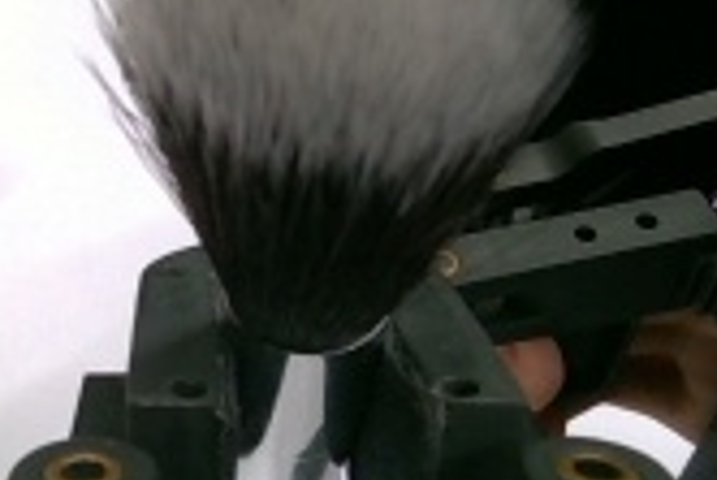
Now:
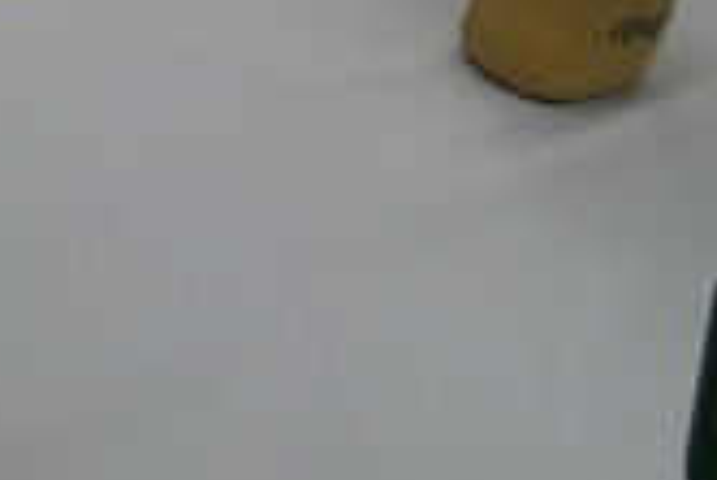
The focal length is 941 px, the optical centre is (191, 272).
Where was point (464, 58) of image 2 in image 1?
out of view
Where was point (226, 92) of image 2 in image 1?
out of view
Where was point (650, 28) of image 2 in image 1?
out of view
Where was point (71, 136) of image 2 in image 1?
out of view
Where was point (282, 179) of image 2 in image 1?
out of view
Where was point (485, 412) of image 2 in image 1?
out of view
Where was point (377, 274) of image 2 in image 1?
out of view
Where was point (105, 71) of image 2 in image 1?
out of view
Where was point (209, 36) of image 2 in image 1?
out of view
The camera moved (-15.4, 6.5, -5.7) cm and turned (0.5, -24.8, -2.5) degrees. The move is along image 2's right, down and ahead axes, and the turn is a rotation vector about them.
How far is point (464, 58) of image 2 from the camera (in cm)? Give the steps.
In image 1: out of view, so can't triangulate
Depth ≈ 41.2 cm
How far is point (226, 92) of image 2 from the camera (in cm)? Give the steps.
In image 1: out of view, so can't triangulate
Depth ≈ 37.3 cm
